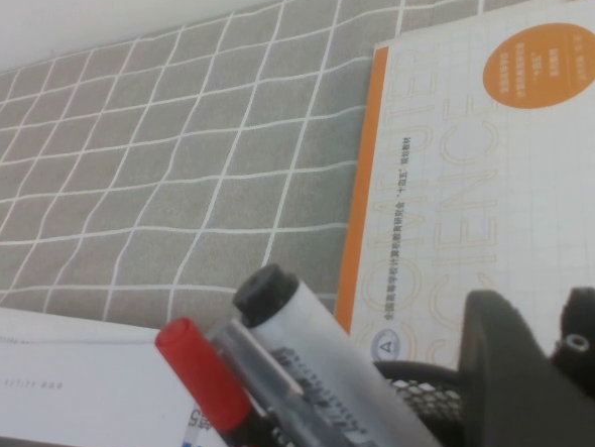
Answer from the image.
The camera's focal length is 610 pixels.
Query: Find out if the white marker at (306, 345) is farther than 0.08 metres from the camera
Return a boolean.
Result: true
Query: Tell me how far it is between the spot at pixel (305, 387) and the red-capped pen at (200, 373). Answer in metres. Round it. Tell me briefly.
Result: It comes to 0.02 metres.
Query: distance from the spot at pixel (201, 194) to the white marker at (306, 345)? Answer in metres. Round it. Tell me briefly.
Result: About 0.25 metres, straight-line.
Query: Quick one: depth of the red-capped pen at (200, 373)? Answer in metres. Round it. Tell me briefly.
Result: Depth: 0.13 metres.
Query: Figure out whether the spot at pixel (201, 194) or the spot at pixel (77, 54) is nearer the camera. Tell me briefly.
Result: The spot at pixel (201, 194) sits closer.
